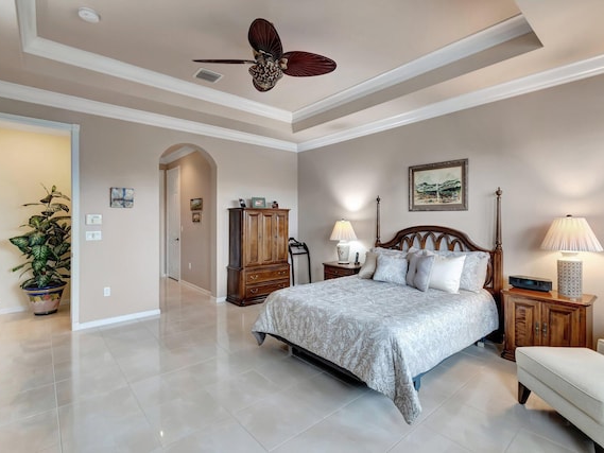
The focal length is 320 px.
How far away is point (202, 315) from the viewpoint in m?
4.53

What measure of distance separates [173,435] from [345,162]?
4.26 metres

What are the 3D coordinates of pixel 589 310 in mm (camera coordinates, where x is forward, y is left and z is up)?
(2664, -2455, -716)

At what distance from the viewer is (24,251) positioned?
439 cm

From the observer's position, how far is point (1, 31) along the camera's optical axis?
2388mm

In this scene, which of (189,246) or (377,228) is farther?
(189,246)

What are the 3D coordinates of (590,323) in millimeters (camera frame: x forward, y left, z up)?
(2812, -2601, -871)

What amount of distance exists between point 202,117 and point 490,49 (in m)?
3.43

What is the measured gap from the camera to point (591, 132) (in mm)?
2871

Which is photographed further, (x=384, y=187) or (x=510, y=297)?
(x=384, y=187)

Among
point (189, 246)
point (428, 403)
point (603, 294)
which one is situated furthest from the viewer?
point (189, 246)

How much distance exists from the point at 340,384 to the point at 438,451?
93 cm

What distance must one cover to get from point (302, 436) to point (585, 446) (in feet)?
5.61

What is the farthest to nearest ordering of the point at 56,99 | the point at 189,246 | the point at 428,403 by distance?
the point at 189,246 → the point at 56,99 → the point at 428,403

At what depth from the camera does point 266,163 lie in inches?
226

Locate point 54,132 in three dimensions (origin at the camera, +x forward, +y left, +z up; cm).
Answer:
(407, 314, 120)

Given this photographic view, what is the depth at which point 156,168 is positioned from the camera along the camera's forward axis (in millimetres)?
4522

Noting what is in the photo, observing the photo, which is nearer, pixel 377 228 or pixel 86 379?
pixel 86 379

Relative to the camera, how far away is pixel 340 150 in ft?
17.4

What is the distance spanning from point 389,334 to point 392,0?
2466 mm

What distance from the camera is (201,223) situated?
589cm

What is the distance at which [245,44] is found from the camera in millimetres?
2990

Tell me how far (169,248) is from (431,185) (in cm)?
589
